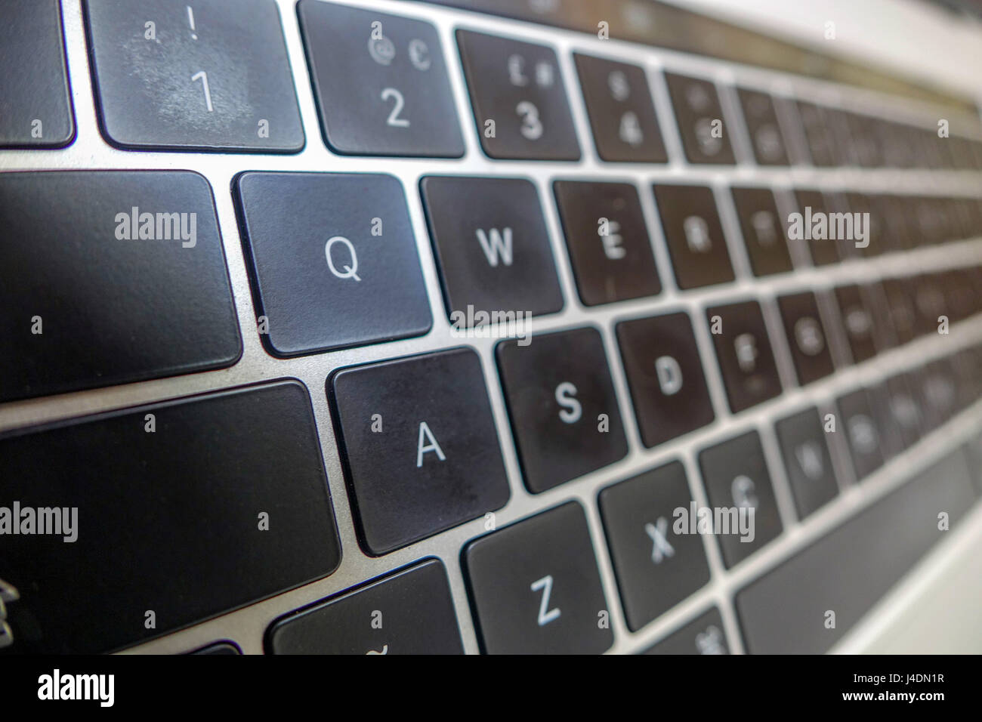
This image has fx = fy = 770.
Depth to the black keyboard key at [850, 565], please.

The distance from the camera to the black keyboard key at [850, 565] is 5.3 inches.

